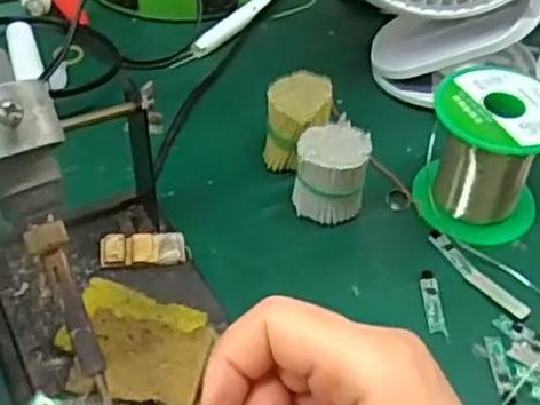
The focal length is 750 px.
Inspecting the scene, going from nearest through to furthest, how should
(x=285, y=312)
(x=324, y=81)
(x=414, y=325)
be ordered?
(x=285, y=312) → (x=414, y=325) → (x=324, y=81)

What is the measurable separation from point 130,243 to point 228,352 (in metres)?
0.154

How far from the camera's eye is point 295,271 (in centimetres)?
38.5

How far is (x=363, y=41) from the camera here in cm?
53.5

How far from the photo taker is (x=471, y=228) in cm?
41.8

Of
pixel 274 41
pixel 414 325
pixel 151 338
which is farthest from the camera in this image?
pixel 274 41

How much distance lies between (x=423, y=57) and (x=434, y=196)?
0.104 metres

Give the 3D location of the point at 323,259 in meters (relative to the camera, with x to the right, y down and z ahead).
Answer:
(0.028, 0.030, 0.394)

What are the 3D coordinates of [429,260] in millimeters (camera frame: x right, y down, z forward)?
(85, 31, 397)

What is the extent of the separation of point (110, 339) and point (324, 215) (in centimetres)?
13.6

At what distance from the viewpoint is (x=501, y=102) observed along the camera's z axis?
38.3 centimetres

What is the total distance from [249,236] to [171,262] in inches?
1.96

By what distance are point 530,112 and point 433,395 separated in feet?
0.670

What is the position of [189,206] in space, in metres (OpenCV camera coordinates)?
(-0.045, 0.002, 0.421)

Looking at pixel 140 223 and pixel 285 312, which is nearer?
pixel 285 312

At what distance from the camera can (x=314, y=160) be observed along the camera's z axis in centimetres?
38.1

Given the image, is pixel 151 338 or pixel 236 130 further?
pixel 236 130

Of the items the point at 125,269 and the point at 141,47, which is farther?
the point at 141,47

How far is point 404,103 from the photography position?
1.593 ft

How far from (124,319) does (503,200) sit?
0.700ft

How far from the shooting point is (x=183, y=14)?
1.777 ft

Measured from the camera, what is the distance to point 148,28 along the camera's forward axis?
0.552 metres

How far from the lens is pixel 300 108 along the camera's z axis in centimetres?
41.3
